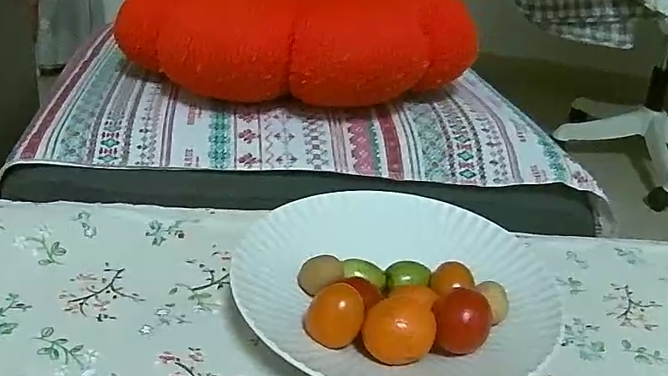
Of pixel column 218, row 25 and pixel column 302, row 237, pixel column 218, row 25 is higher.
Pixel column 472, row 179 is 2.5 centimeters above the tabletop.
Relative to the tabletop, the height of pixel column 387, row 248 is 1.6 centimeters.
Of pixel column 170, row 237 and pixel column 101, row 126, pixel column 101, row 126 is higher.
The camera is 27.2 centimeters above the tabletop.
